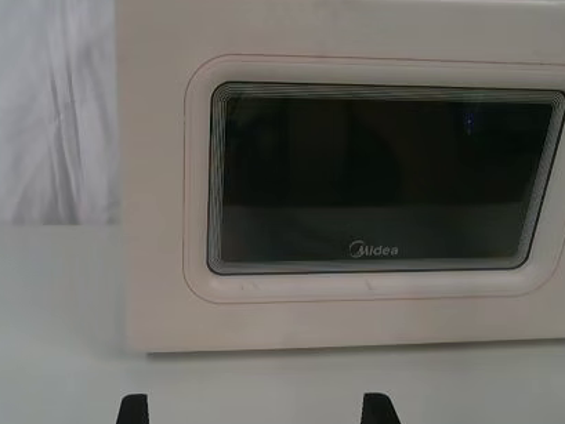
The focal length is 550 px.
In terms of depth, which comes first from the camera: the spot at pixel (x=337, y=55) or the spot at pixel (x=247, y=319)?
the spot at pixel (x=337, y=55)
Estimate how far from the lens the spot at pixel (x=517, y=44) is.
34.3 centimetres
I want to know how far the spot at pixel (x=254, y=126) is from the camera.
33.0 centimetres
Give an estimate of the distance between the spot at pixel (x=517, y=44) and the spot at pixel (x=337, y=55).
11.0 centimetres
the spot at pixel (x=243, y=162) vs the spot at pixel (x=556, y=249), which is further away
the spot at pixel (x=556, y=249)
What's the z-distance of the spot at pixel (x=165, y=33) from the camera?
29.6 centimetres
